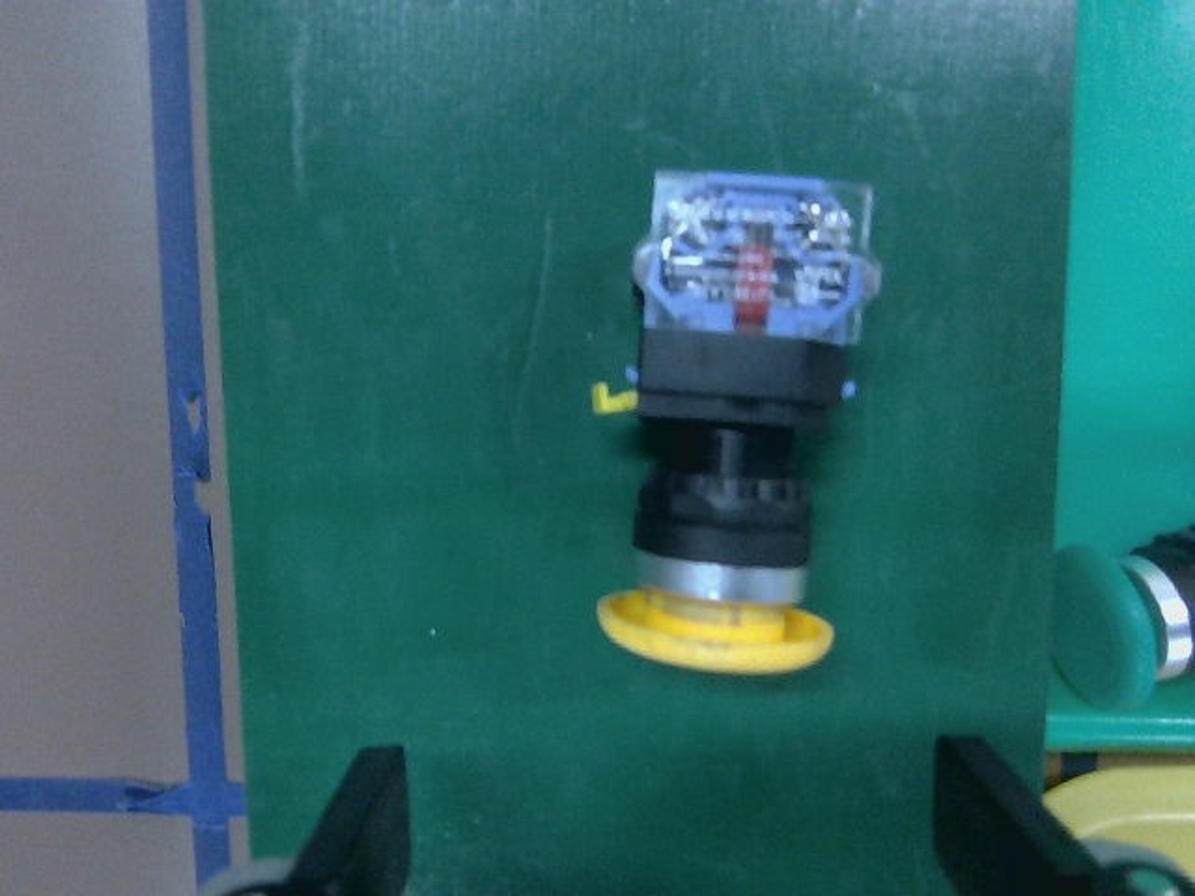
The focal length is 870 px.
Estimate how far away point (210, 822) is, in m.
0.238
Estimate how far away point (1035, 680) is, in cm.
16.0
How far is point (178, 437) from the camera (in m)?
0.227
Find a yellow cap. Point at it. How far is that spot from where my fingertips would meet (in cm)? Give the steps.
Where the fingertips would meet: at (665, 760), depth ≈ 16.0 cm
Yellow cap: at (712, 635), depth ≈ 13.5 cm
Forward = object depth - fingertip depth = 13.5 - 16.0 = -2.5 cm
Right of the fingertips ≈ 0.6 cm
Down from the fingertips ≈ -2.8 cm
Straight-line distance = sqrt(forward^2 + right^2 + down^2) = sqrt((-2.5)^2 + 0.6^2 + (-2.8)^2) = 3.8 cm
